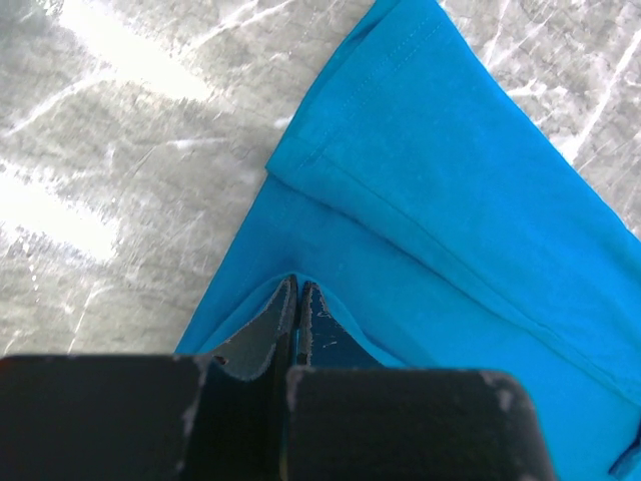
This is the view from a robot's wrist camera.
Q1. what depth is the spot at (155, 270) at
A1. 17.6 cm

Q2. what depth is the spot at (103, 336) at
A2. 17.7 cm

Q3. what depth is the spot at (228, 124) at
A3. 16.9 cm

